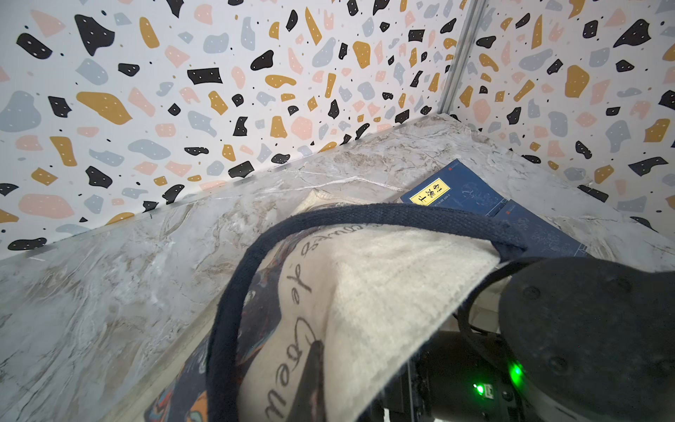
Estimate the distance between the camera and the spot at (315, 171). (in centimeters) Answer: 56 cm
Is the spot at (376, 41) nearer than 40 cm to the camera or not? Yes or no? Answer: No
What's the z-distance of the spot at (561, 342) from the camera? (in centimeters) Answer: 9 cm
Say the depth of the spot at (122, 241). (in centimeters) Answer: 43 cm
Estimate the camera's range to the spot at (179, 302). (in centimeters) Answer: 36 cm
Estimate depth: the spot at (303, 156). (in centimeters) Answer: 63 cm
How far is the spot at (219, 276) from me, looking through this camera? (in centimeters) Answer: 39 cm
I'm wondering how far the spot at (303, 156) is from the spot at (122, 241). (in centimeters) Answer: 41 cm
